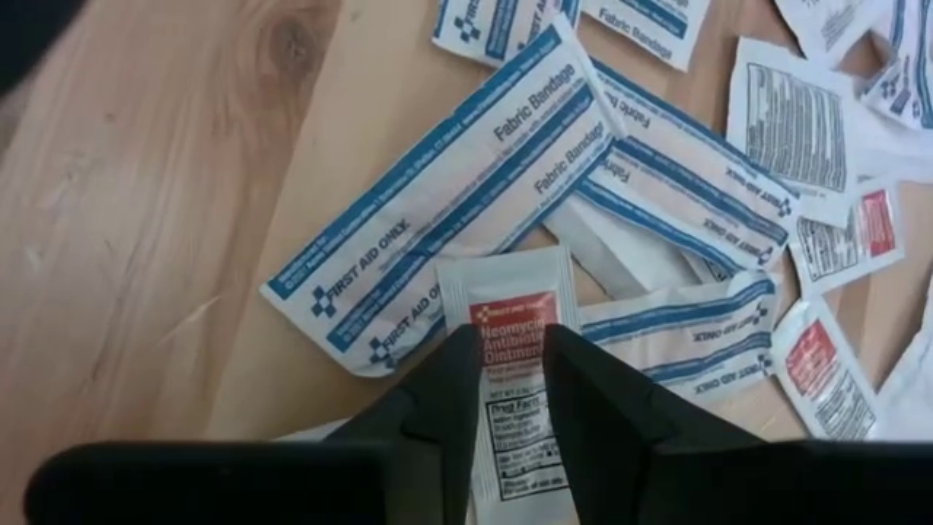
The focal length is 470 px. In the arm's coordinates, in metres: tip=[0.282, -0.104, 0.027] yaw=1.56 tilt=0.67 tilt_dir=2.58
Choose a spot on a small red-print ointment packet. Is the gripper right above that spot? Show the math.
Small red-print ointment packet: pixel (509, 363)
Where the gripper would land: (513, 349)
Gap right in the image ≈ 0.000 m
Gap up in the image ≈ -0.003 m
Image right, in the arm's axes = (cos(yaw), sin(yaw)) = (cos(1.56), sin(1.56)) = (0.011, 1.000)
Image up, in the arm's axes = (-sin(yaw), cos(yaw)) = (-1.000, 0.011)
Move = gap right · image right + gap up · image up = 0.000 · (0.011, 1.000) + (-0.003) · (-1.000, 0.011) = (0.003, 0.000) m
Target = tip + move = (0.282, -0.104) + (0.003, 0.000) = (0.285, -0.104) m
Length of the move = √(0.003² + 0.000²) = 0.003 m
Lined up (within 0.02 m)? 0.003 < 0.02, so yes
